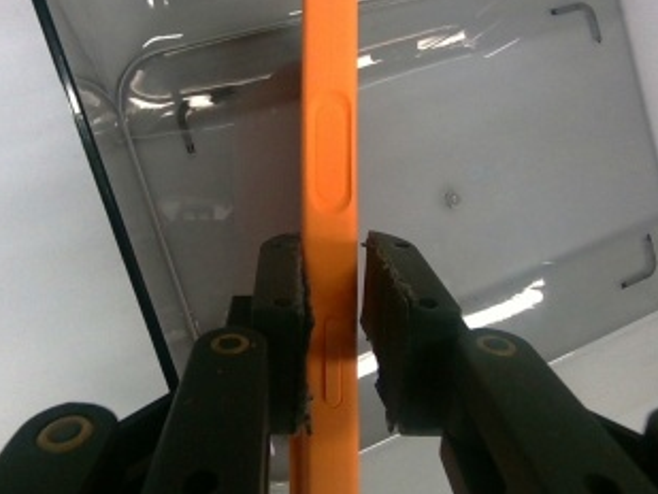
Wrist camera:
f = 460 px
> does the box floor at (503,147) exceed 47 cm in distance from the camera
Nope.
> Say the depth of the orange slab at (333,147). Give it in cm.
About 8.9 cm from the camera.
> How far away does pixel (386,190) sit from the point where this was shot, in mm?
Roughly 185 mm from the viewpoint.
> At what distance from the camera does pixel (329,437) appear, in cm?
It's 9.4 cm away.
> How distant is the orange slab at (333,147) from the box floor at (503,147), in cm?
Close to 13.6 cm.
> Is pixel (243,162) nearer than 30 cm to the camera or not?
Yep.
